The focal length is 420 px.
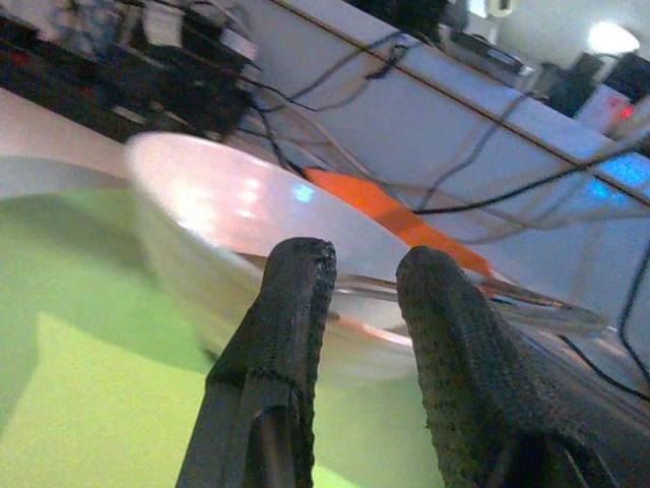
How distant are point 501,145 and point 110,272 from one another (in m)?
0.470

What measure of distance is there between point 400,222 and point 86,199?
0.302m

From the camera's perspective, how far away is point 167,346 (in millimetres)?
169

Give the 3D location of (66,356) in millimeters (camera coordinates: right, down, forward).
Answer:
(-92, 39, 143)

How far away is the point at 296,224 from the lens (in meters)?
0.245

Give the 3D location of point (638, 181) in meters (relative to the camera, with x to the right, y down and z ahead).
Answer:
(0.352, -0.072, 0.458)

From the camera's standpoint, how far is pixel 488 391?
0.059 meters

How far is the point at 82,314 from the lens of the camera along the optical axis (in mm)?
162

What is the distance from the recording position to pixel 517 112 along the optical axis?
0.496 metres

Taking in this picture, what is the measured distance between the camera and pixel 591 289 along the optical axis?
49.6cm

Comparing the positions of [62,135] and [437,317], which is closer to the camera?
[437,317]

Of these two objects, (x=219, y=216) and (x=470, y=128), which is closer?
(x=219, y=216)

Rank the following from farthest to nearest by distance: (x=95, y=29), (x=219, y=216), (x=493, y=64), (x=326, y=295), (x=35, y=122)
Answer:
(x=95, y=29), (x=493, y=64), (x=35, y=122), (x=219, y=216), (x=326, y=295)

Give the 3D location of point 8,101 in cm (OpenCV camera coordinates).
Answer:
(-25.7, -11.6, 32.6)

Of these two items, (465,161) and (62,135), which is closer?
(62,135)

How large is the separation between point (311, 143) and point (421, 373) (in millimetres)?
552

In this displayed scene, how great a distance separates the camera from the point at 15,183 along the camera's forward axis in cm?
22.8

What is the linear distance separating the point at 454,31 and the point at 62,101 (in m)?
0.418

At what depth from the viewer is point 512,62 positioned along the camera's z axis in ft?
1.494

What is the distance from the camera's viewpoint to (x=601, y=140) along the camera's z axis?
0.467m

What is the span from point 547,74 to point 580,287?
0.284 metres

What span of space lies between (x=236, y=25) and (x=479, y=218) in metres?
0.464

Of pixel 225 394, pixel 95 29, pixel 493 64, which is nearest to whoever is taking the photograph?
pixel 225 394
